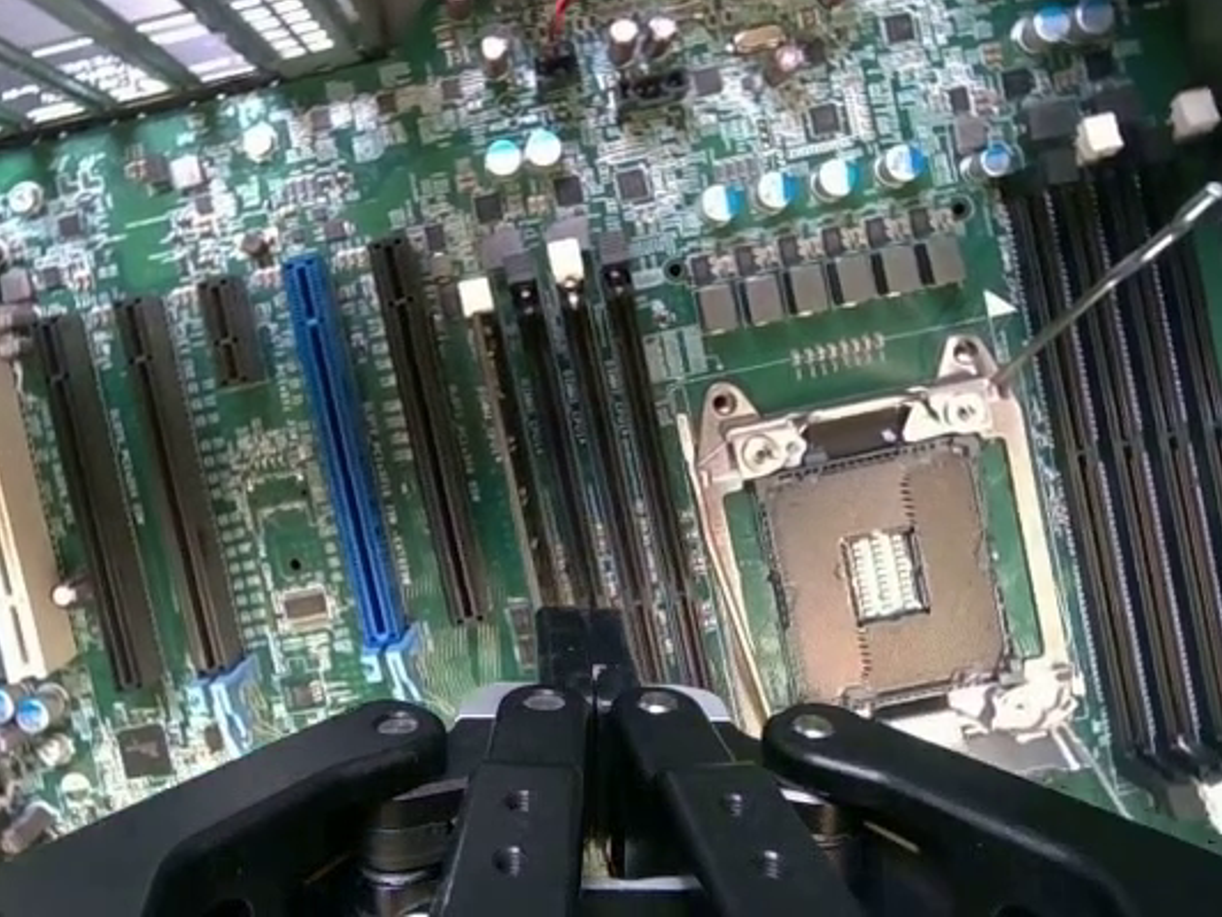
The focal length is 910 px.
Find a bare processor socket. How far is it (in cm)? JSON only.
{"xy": [887, 559], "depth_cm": 21.0}
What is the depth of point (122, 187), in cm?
21.5
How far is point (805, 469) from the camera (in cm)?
20.7
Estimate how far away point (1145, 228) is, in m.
0.20
